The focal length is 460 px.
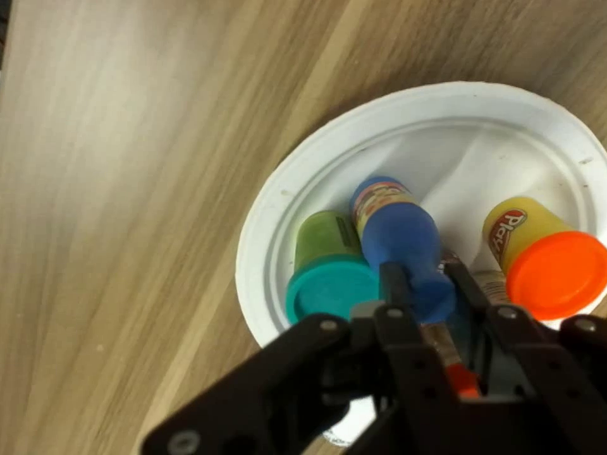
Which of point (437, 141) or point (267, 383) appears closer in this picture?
point (267, 383)

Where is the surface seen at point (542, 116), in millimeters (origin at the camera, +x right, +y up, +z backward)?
(111, 52, -208)

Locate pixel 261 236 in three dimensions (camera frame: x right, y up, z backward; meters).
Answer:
(-0.021, -0.005, -0.240)

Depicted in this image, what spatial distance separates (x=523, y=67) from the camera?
0.714 ft

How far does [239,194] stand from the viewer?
24.8 cm

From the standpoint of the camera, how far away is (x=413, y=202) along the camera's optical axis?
0.20 meters

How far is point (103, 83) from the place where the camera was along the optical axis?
0.712 feet

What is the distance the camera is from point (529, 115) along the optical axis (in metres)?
0.21

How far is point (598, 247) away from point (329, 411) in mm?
164

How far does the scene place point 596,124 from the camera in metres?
0.23

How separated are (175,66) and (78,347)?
0.19 metres

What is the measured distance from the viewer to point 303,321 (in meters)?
0.12

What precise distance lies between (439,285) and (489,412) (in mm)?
66

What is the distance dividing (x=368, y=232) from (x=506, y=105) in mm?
87

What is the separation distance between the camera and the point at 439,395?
85mm

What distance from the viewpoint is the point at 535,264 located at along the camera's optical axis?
214 millimetres

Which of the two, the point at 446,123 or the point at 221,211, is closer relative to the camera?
the point at 446,123

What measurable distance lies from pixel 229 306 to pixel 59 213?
0.10m

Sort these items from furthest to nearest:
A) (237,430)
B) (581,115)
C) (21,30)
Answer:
(581,115)
(21,30)
(237,430)

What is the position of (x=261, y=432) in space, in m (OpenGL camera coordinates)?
(-0.008, -0.038, -0.087)

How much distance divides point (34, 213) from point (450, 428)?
241mm

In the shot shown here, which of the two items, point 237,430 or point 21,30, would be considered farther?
point 21,30

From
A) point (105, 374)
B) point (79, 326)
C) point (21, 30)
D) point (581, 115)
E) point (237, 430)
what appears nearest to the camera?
point (237, 430)
